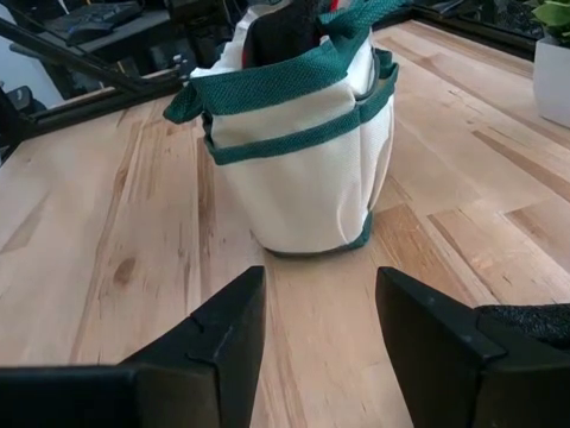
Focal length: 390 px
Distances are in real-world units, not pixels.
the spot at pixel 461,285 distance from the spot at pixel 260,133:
15 cm.
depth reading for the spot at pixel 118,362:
25 cm.
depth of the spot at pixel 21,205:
48 cm.
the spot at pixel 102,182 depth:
48 cm.
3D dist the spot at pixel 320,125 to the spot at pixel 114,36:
103 cm.
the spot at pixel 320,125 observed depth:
21 cm.
